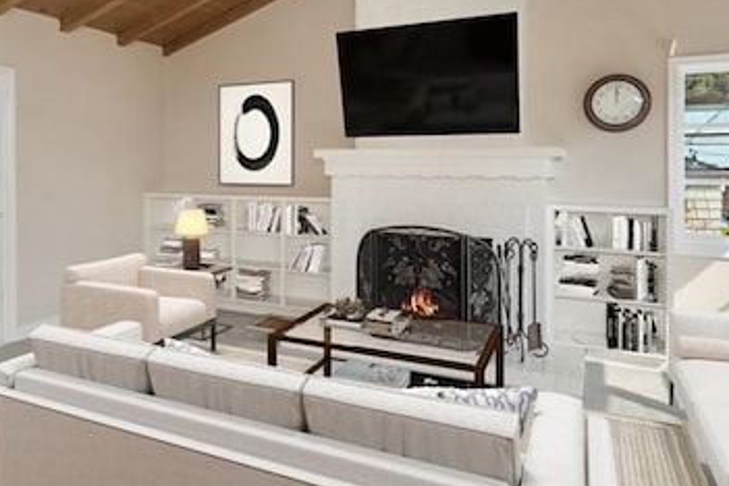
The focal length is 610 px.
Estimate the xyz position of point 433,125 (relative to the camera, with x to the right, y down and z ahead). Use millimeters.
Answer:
(483, -884, 4604)

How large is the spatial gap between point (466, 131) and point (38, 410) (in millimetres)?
3380

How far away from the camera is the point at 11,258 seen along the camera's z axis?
4.41m

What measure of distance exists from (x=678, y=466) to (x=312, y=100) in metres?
3.69

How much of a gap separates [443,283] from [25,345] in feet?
10.5

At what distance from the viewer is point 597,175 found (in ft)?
15.6

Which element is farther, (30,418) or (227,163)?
(227,163)

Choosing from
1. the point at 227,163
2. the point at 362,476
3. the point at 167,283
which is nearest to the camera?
the point at 362,476

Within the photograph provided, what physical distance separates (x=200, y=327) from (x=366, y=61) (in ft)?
7.60

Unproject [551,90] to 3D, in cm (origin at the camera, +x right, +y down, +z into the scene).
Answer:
(135, -115, 474)

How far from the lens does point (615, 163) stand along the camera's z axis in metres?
4.70

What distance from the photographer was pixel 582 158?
188 inches

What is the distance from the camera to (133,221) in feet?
18.6

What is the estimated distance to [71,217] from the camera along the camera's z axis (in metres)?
4.93

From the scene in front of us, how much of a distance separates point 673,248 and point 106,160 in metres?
4.52

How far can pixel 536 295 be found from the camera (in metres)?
4.70

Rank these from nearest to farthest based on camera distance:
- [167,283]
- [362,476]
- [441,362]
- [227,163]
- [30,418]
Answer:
[362,476]
[30,418]
[441,362]
[167,283]
[227,163]

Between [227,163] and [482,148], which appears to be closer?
[482,148]

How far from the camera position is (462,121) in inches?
178

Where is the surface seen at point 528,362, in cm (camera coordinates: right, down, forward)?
(106, 77, 452)

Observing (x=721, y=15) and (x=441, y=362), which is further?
(x=721, y=15)

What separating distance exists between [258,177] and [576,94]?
9.11 ft

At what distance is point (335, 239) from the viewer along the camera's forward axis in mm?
4999
